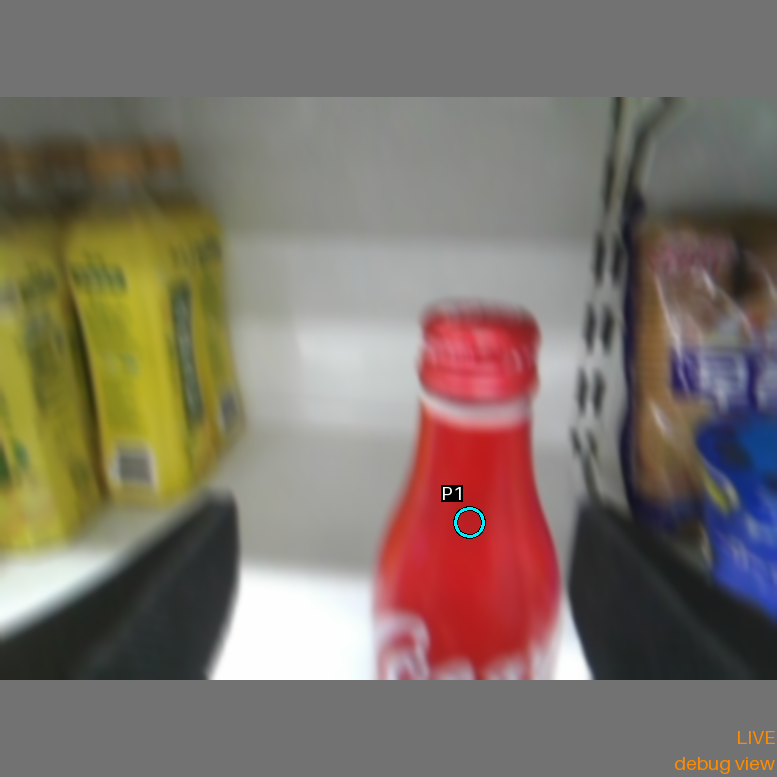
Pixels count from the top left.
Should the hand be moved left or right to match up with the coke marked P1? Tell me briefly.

Right, that's it.

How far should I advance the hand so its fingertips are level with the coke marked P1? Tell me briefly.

Approx. 24 mm.

